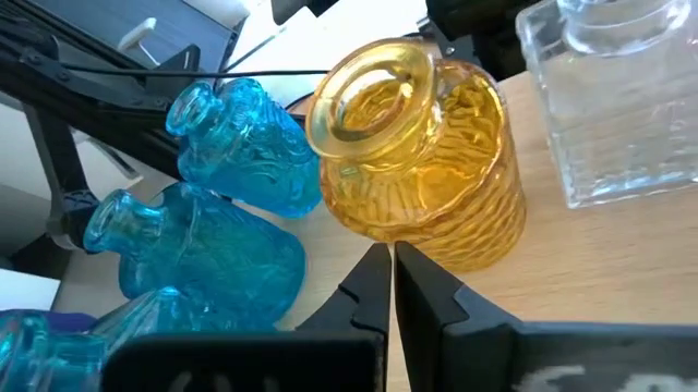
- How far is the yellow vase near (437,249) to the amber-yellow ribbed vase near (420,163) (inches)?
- 1.5 inches.
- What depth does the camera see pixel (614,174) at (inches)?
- 5.2 inches.
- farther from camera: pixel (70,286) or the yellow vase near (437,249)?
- Pixel (70,286).
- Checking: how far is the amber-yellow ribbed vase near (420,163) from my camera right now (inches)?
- 4.8 inches.
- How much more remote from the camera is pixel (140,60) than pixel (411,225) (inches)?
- 70.4 inches.
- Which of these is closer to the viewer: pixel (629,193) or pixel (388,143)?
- Pixel (388,143).
